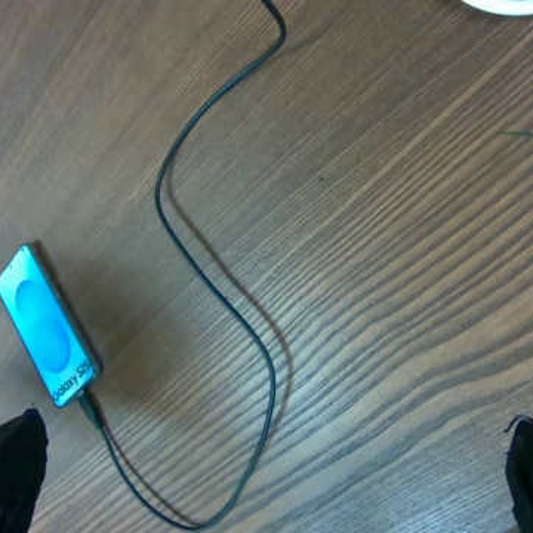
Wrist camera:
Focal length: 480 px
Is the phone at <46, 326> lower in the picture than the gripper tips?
No.
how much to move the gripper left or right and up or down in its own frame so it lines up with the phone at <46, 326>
The gripper should go 8.4 inches left and 6.3 inches down.
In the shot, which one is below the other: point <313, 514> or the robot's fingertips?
In the shot, point <313, 514> is below the robot's fingertips.
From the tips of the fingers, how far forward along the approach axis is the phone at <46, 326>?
Close to 11.8 inches.
